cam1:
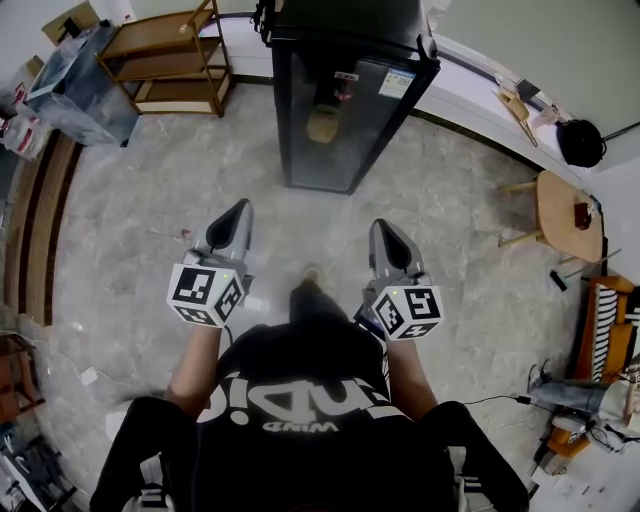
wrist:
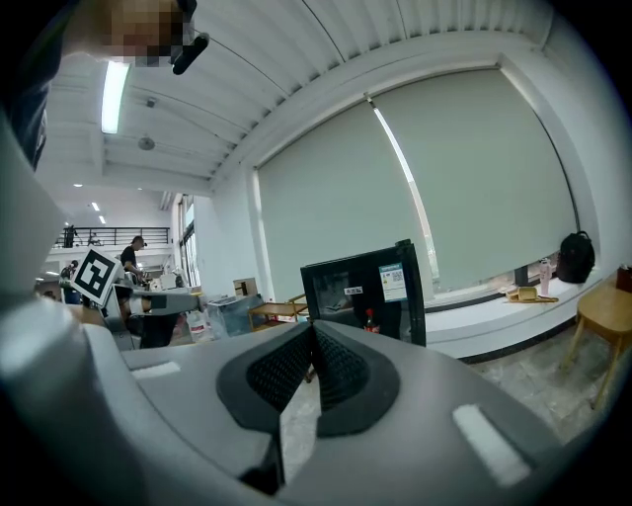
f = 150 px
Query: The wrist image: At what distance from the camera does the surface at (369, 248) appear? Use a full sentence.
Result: Relative to the camera, the surface at (369, 248) sits at a depth of 125.7cm.
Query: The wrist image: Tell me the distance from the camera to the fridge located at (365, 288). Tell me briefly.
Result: The fridge located at (365, 288) sits 43.5cm from the camera.
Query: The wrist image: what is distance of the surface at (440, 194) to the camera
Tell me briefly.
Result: The camera is separated from the surface at (440, 194) by 91.5cm.
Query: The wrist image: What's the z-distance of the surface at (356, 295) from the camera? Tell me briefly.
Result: The depth of the surface at (356, 295) is 45.1cm.
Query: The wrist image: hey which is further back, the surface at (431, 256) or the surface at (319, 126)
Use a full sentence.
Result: Between the surface at (431, 256) and the surface at (319, 126), the greater distance from the camera belongs to the surface at (319, 126).
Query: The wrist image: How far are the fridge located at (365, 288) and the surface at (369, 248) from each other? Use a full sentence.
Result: The fridge located at (365, 288) and the surface at (369, 248) are 89.5cm apart.
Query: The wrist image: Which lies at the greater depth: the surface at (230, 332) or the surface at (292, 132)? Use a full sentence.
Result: Of the surface at (230, 332) and the surface at (292, 132), the more remote from the camera is the surface at (292, 132).
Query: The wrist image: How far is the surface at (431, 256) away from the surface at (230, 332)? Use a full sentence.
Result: The segment joining the surface at (431, 256) and the surface at (230, 332) has a length of 190.8cm.
